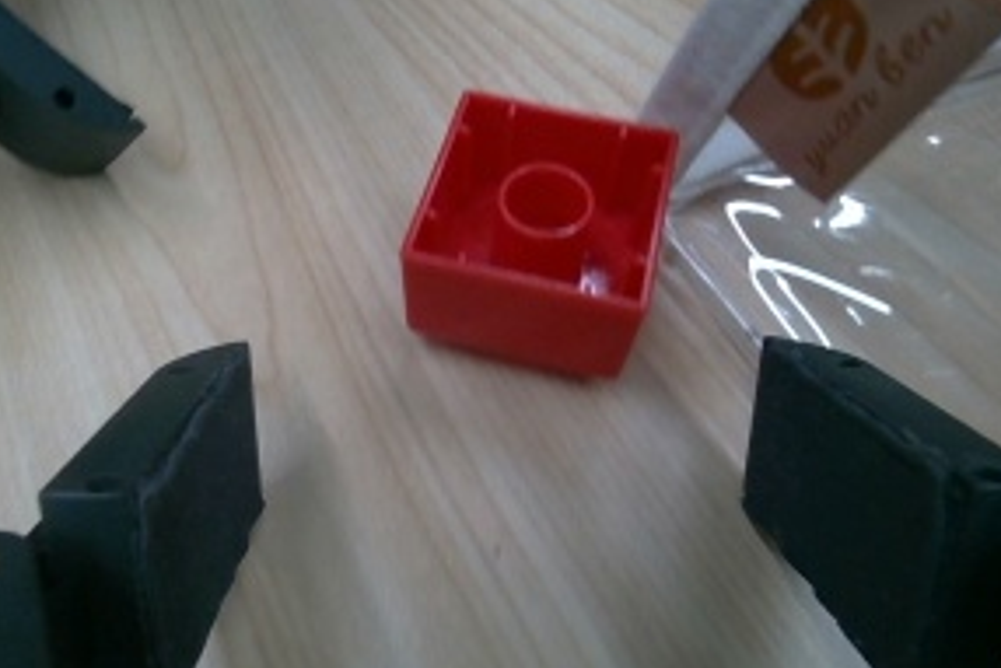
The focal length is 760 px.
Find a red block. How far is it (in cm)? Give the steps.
Position in the image: (537, 225)
Edges: (509, 358), (559, 111)
Size in pixels = sqrt((559 - 509)**2 + (358 - 111)**2) = 252 px
Actual size ~ 3.5 cm
Depth = focal length * actual size / size in pixels = 760 * 3.5 / 252 = 10.6 cm
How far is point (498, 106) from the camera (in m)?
0.107
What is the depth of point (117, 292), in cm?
12.1
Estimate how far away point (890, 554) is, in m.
0.066
